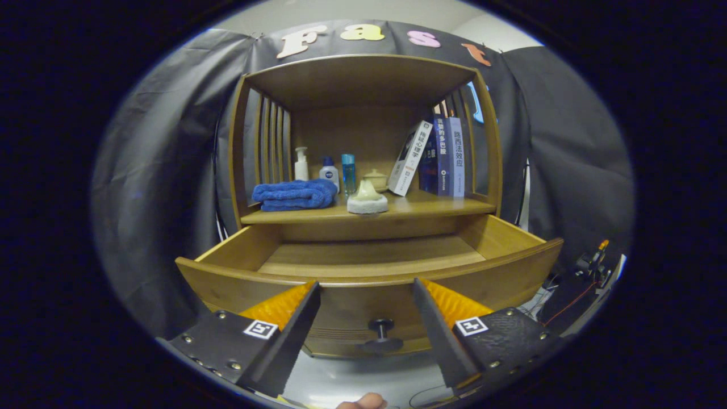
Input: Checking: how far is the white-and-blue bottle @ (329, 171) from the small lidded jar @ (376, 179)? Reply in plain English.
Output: Roughly 15.2 centimeters in a straight line.
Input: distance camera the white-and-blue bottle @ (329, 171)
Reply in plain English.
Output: The camera is 56.5 centimeters from the white-and-blue bottle @ (329, 171).
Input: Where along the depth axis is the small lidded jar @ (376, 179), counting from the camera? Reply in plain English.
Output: I'd estimate 54.0 centimeters.
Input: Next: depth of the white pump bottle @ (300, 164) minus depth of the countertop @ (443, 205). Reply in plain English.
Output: Depth difference is 19.2 centimeters.
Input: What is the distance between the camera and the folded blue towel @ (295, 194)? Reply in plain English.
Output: Depth: 35.5 centimeters.
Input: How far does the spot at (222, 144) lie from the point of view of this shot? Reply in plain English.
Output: It's roughly 54.5 centimeters from the lens.
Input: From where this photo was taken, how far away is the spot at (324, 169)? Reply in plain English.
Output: 56.3 centimeters, roughly.
